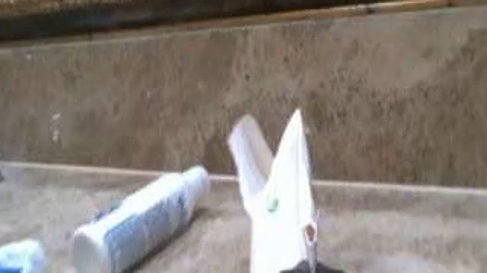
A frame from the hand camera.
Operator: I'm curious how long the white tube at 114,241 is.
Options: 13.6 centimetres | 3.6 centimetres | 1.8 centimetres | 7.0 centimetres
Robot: 13.6 centimetres
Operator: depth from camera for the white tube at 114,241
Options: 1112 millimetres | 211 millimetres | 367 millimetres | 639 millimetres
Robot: 367 millimetres
